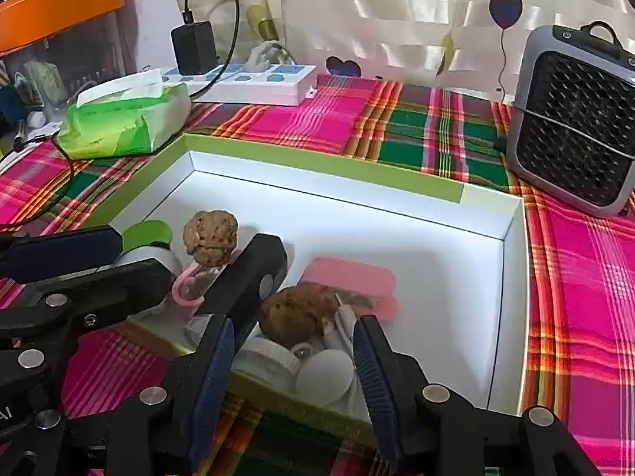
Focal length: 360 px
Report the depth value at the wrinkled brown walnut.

15.5cm

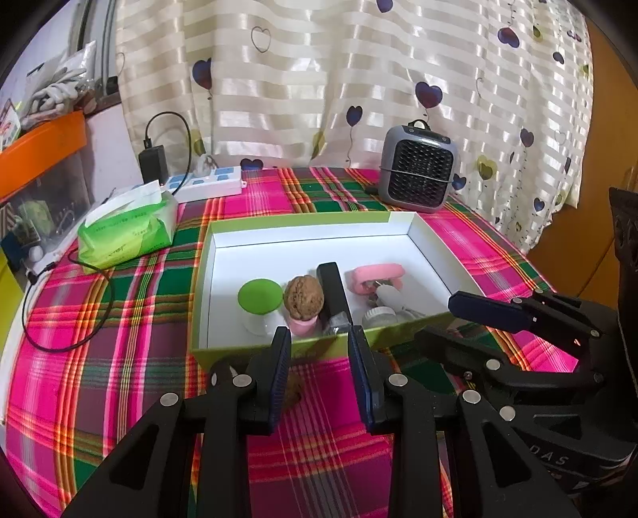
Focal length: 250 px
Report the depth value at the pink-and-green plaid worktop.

18.4cm

